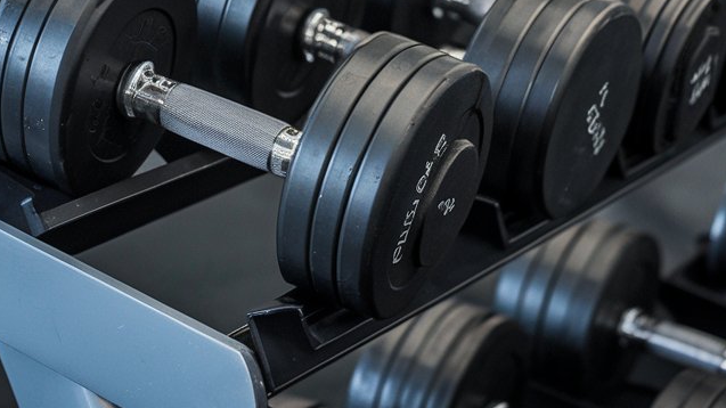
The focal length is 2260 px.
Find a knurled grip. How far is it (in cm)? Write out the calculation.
Position in the image: (221, 124)
Edges: (161, 100), (272, 145)
Apparent span = sqrt((272 - 161)^2 + (145 - 100)^2) = 120 px
Real span ≈ 7.8 cm
Depth = focal length * real span / apparent span = 2260 * 7.8 / 120 = 146.9 cm
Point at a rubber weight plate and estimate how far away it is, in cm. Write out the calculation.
Position in the image: (383, 173)
Edges: (332, 300), (434, 49)
Apparent span = sqrt((434 - 332)^2 + (300 - 49)^2) = 271 px
Real span ≈ 17.0 cm
Depth = focal length * real span / apparent span = 2260 * 17.0 / 271 = 141.8 cm
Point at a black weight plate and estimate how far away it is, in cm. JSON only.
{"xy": [96, 66], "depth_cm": 147.1}
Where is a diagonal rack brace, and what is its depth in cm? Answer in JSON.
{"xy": [63, 315], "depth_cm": 140.6}
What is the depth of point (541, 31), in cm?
161.0
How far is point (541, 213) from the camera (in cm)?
162.1
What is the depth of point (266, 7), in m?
1.645
